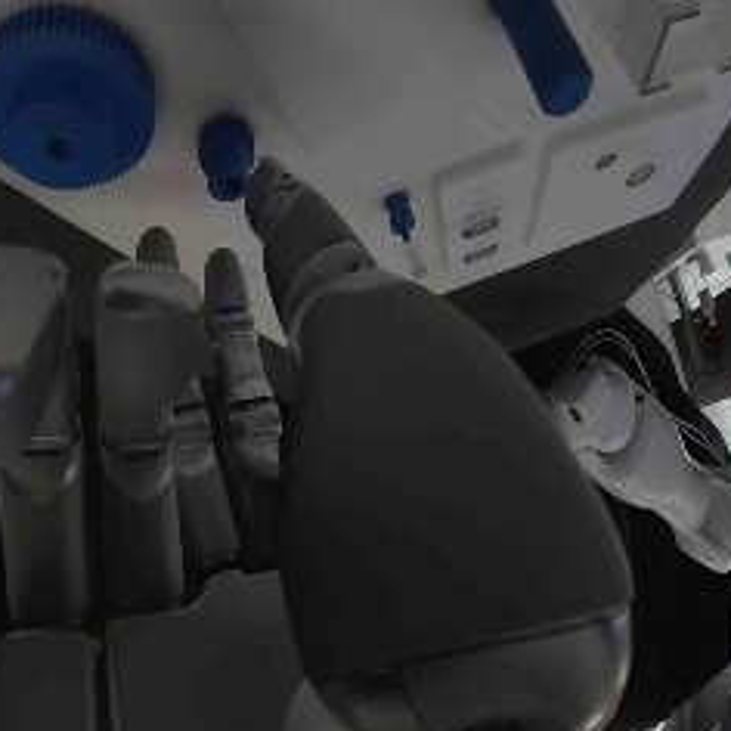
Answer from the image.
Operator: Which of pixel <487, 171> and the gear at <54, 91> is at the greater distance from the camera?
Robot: pixel <487, 171>
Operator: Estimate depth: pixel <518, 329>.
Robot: Close to 597 millimetres.
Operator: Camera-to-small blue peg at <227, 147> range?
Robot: Roughly 133 millimetres.
